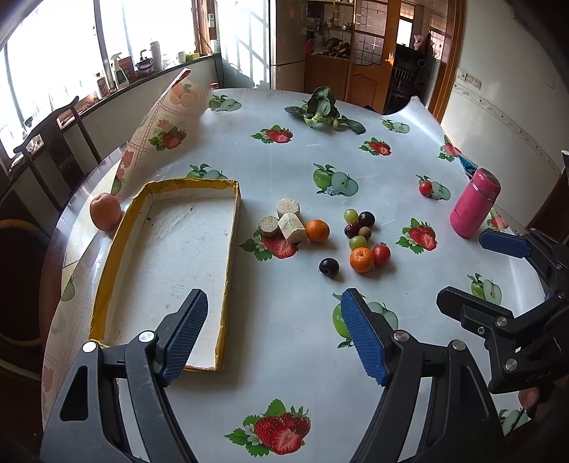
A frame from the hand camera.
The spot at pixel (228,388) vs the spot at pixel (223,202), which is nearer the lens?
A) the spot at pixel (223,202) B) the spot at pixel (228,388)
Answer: B)
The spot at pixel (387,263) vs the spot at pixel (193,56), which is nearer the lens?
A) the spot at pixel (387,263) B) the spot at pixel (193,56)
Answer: A)
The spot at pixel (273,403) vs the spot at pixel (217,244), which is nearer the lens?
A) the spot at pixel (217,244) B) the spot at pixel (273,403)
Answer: B)
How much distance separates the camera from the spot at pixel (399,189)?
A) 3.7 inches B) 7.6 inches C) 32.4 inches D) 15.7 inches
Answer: D)
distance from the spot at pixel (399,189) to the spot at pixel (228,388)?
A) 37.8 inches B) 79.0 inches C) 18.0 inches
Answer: C)
